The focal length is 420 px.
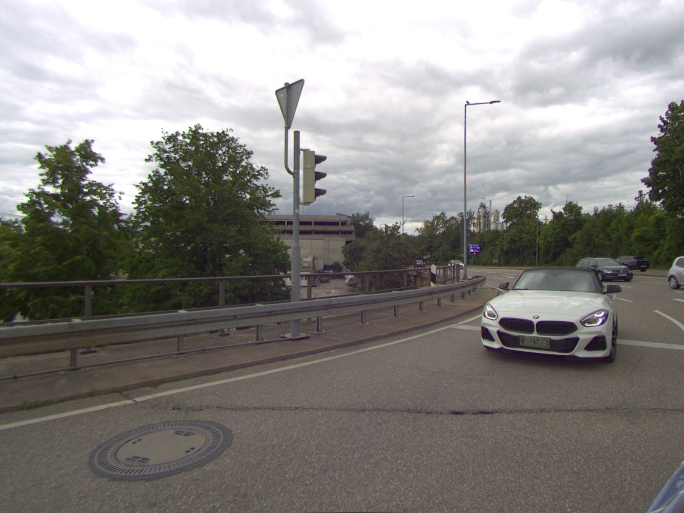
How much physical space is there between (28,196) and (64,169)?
2.16 metres

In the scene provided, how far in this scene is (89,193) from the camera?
23.7 metres

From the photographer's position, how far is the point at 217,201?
21837 mm

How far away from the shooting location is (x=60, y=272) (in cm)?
2186

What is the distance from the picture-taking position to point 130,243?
21894 mm

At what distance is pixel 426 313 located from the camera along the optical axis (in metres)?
10.3

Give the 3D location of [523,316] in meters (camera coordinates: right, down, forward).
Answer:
(2.59, 0.83, 5.98)

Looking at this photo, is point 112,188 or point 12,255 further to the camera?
point 112,188

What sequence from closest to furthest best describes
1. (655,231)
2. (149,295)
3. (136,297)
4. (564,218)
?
(149,295)
(136,297)
(655,231)
(564,218)

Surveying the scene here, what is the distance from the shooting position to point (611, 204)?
5424 cm

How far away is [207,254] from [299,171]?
13754 mm

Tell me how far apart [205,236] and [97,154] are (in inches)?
383

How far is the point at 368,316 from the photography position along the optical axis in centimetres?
989

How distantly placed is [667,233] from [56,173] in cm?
5440

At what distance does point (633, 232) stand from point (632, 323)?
48086mm

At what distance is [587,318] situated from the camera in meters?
5.68

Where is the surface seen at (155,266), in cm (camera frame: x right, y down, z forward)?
(-857, 43, 1986)

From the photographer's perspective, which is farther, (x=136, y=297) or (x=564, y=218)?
(x=564, y=218)

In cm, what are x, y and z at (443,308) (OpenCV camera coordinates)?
(276, 136, 1147)

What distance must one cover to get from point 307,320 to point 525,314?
4.53m

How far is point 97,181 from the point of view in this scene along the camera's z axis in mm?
23985

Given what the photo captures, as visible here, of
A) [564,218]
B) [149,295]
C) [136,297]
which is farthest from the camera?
[564,218]

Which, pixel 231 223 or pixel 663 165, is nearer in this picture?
pixel 231 223
